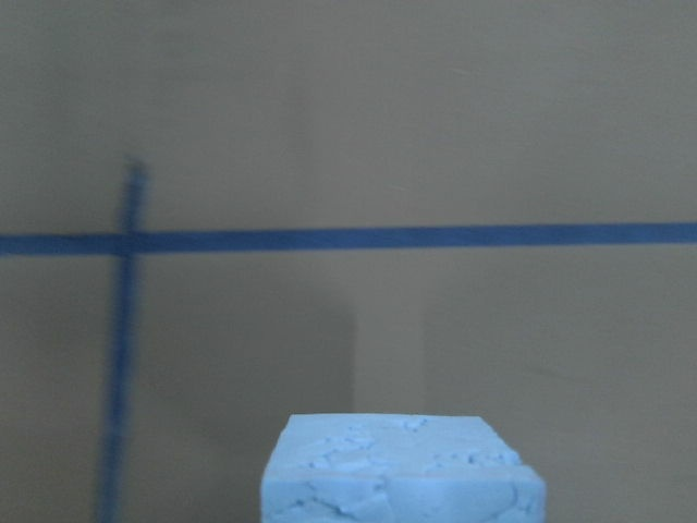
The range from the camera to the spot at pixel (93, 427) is 224 mm.
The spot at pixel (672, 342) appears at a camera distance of 239 mm.
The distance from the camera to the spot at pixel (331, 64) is 238 mm.
